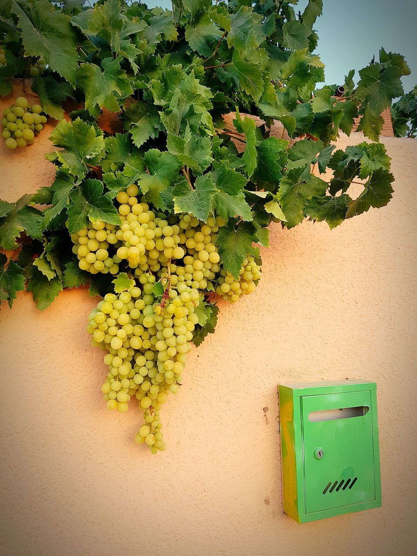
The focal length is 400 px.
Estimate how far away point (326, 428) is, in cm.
91.0
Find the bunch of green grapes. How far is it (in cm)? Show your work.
Position in the image: (145, 348)
Edge pixels: (138, 441), (150, 274)
Span in pixels = √((150 - 138)² + (441 - 274)²) = 167 px
Real span ≈ 31.0 cm
Depth = focal length × real span / span in pixels = 400 × 31.0 / 167 = 74.3 cm
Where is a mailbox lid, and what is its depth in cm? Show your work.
Position in the image: (338, 452)
Edge pixels: (337, 506), (339, 393)
Span in pixels = √((339 - 337)² + (506 - 393)²) = 113 px
Real span ≈ 25.8 cm
Depth = focal length × real span / span in pixels = 400 × 25.8 / 113 = 91.3 cm
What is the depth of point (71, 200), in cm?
72.0
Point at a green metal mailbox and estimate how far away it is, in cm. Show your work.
Position in the image: (329, 448)
Edge pixels: (327, 517), (329, 381)
Span in pixels = √((329 - 327)² + (517 - 381)²) = 136 px
Real span ≈ 30.8 cm
Depth = focal length × real span / span in pixels = 400 × 30.8 / 136 = 90.6 cm
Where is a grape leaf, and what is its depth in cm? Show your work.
Position in the image: (250, 141)
Edge pixels: (238, 110), (252, 174)
Span in pixels = √((252 - 238)² + (174 - 110)²) = 66 px
Real span ≈ 12.6 cm
Depth = focal length × real span / span in pixels = 400 × 12.6 / 66 = 76.4 cm
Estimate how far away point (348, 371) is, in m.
1.08
